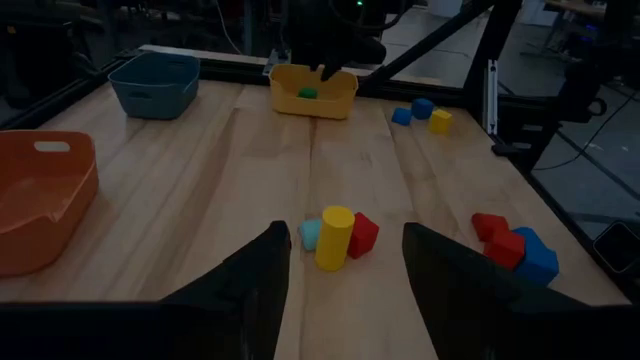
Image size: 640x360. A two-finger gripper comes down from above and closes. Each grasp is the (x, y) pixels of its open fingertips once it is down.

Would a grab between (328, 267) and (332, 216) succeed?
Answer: Yes

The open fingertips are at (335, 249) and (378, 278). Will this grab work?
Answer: No

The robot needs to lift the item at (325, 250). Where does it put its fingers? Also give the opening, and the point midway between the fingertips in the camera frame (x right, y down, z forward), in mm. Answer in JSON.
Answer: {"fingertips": [[307, 234], [359, 245]], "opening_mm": 50, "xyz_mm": [10, 53, 303]}

